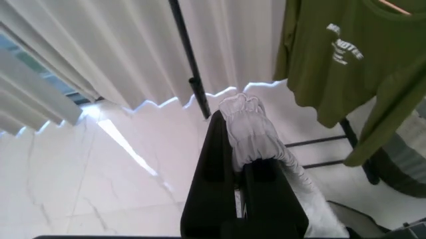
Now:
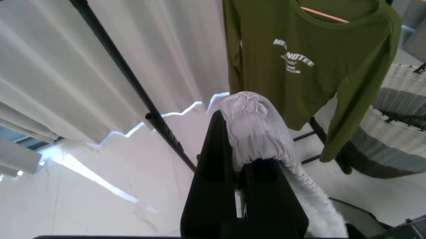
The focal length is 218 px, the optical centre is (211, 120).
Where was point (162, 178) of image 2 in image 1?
[186, 151]
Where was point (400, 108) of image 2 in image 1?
out of view
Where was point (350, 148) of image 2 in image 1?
[382, 157]
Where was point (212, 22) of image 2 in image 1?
[264, 8]
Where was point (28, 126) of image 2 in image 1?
[78, 82]
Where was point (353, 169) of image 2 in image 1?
[381, 180]
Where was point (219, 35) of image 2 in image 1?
[268, 22]
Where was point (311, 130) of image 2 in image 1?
[342, 133]
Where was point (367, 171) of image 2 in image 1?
[396, 185]
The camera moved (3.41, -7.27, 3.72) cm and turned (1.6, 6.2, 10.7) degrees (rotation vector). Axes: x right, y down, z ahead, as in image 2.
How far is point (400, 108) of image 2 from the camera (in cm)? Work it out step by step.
Match in image 1: out of view, so can't triangulate
Depth ≈ 104.1 cm
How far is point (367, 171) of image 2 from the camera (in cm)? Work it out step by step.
Match in image 1: (396, 185)
Lens distortion: small
Without the rotation = (396, 185) rotated by (-1.6, -6.2, -10.7) degrees = (368, 155)
Parallax in y = 155 - 171 = -16 px
Pixels from centre = 155 - 120 = 35 px
Depth = (focal length * move down - pixels from centre * move ahead) / parallax = (218 * (-7.27) - 35 * 3.72) / (-16) = (-1584.86 - 130.2) / (-16) = -1715.06 / (-16) = 107.2 cm
